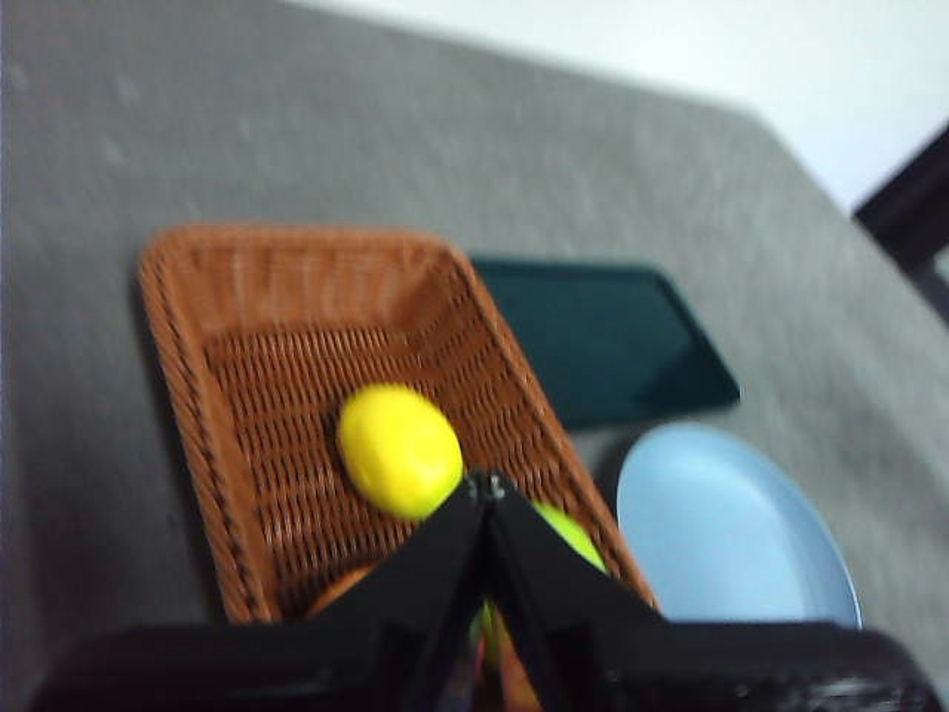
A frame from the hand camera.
Estimate the straight-line distance from the gripper tips to the lemon at [398, 450].
I'd put it at 0.202 m.
